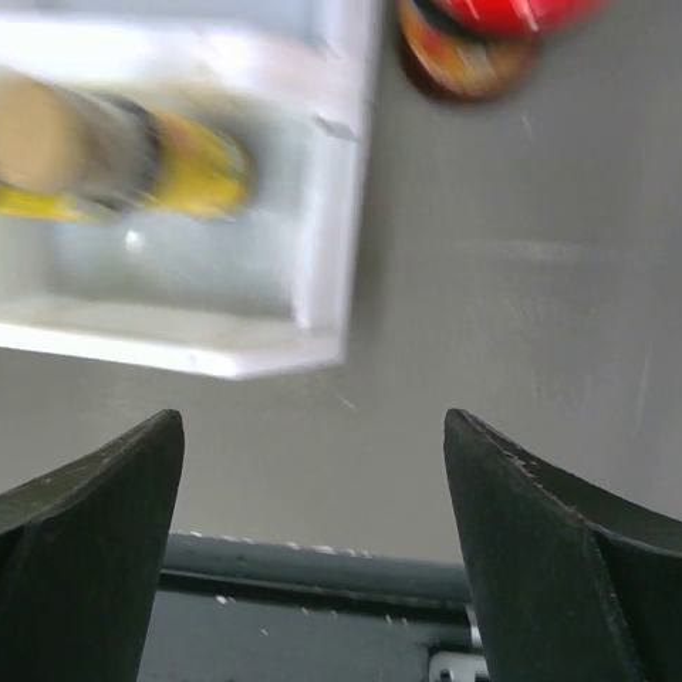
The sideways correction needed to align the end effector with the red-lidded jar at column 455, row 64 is 0.051 m right.
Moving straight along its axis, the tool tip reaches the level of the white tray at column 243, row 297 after 0.133 m.
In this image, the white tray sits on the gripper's left.
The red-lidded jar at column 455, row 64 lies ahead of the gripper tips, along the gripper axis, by 0.127 m.
